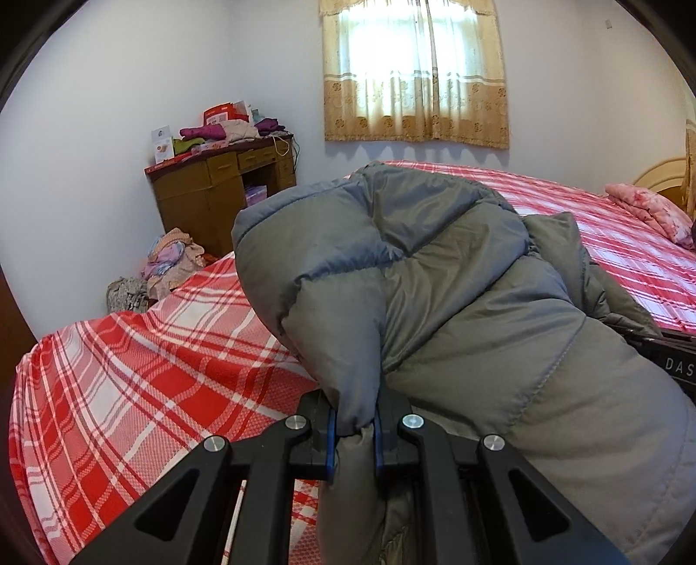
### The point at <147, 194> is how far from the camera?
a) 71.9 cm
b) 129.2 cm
b

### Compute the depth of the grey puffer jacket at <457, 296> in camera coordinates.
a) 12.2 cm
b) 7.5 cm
a

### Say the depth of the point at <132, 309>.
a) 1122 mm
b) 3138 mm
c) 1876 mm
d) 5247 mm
a

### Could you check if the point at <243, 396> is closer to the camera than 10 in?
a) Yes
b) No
a

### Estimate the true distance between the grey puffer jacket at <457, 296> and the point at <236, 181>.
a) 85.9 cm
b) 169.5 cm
b

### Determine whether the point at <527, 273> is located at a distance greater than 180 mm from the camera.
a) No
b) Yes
a

